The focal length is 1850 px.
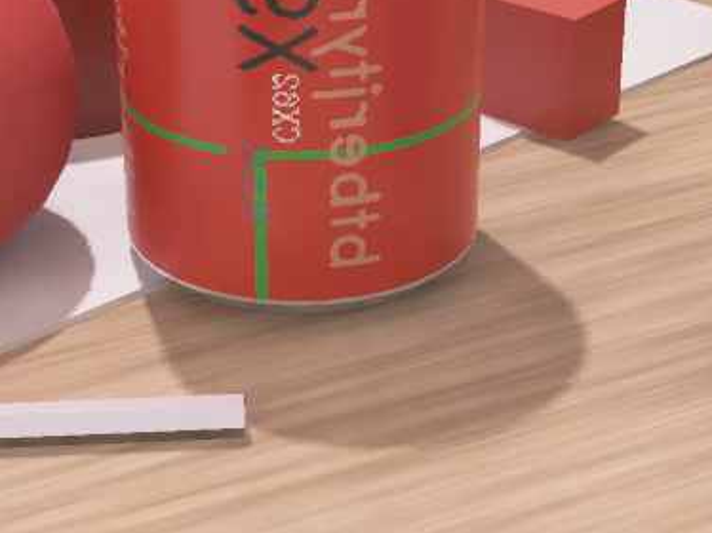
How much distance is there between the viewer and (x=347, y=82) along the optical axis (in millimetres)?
339

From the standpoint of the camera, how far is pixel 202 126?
347 millimetres

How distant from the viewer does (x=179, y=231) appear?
361 millimetres

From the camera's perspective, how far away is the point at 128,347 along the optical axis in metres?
0.357

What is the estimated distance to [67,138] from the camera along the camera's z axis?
1.210 feet

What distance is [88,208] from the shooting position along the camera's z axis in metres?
0.406

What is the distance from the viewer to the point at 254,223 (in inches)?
13.87
